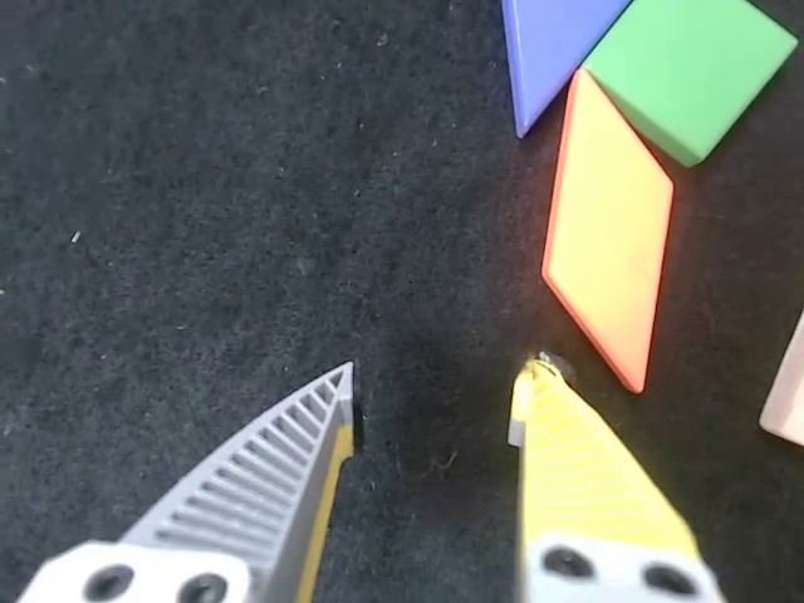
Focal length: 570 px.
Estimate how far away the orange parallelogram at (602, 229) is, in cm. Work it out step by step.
True size ≈ 2.6 cm
Edge pixels: (549, 222), (664, 239)
Size in pixels = √((664 - 549)² + (239 - 222)²) = 116 px
Distance = focal length × true size / size in pixels = 570 × 2.6 / 116 = 12.8 cm
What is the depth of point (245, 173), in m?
0.141
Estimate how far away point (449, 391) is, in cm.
13.7
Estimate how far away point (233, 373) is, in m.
0.141
